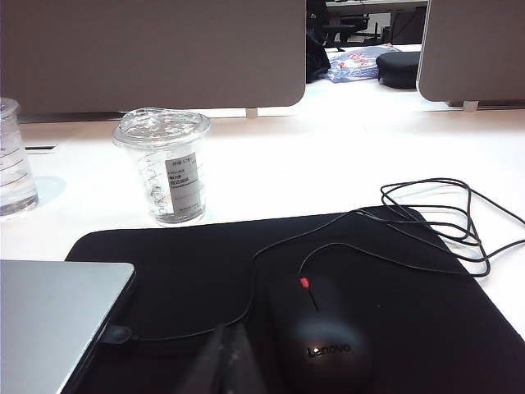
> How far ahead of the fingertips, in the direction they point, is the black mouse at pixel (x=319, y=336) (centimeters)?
8.9 cm
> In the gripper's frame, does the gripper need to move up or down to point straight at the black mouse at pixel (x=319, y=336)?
down
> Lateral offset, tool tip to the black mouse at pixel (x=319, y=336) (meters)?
right: 0.039 m
